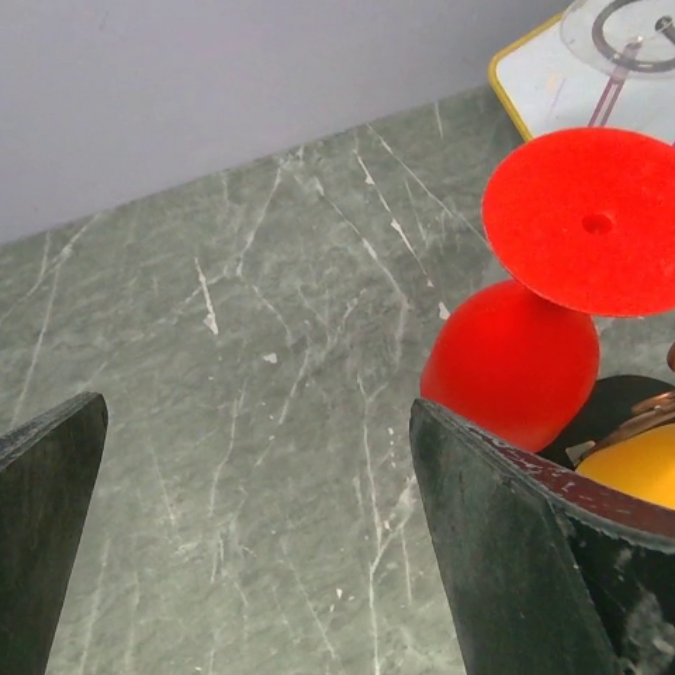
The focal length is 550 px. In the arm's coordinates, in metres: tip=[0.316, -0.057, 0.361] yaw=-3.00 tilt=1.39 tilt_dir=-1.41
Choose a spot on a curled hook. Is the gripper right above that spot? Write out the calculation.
Curled hook: at (664, 24)
Where the gripper would land: (324, 575)
Gap right in the image ≈ 0.163 m
Gap up in the image ≈ 0.169 m
Image right, in the arm's axes = (cos(yaw), sin(yaw)) = (cos(-3.00), sin(-3.00)) = (-0.990, -0.141)
Image up, in the arm's axes = (-sin(yaw), cos(yaw)) = (0.141, -0.990)
Move = gap right × image right + gap up × image up = 0.163 × (-0.990, -0.141) + 0.169 × (0.141, -0.990) = (-0.138, -0.190) m
Goal = tip + move = (0.316, -0.057) + (-0.138, -0.190) = (0.178, -0.247) m
Distance to move = √((-0.138)² + (-0.190)²) = 0.235 m
Lined up (within 0.02 m)? 0.235 ≥ 0.02, so no
